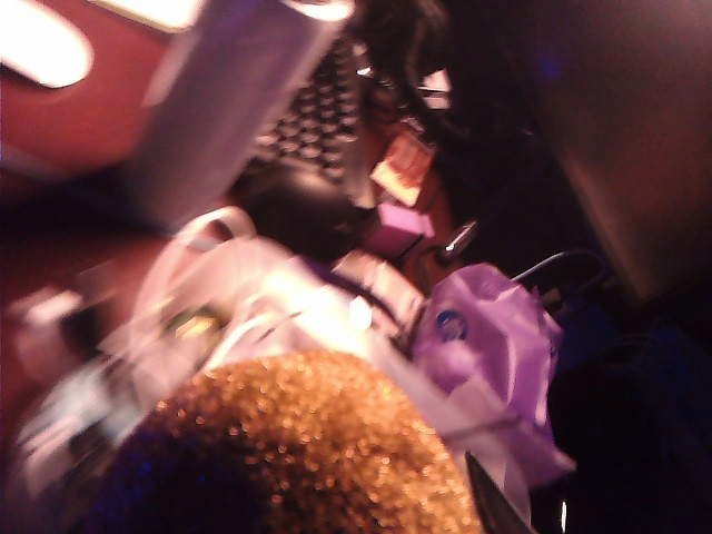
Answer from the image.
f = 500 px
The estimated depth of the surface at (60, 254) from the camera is 29.5 cm.
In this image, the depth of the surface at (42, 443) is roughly 16.5 cm.
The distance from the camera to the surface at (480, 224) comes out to 57.2 cm.
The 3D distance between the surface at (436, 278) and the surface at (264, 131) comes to 25.5 cm.
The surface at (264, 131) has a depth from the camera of 31.5 cm.
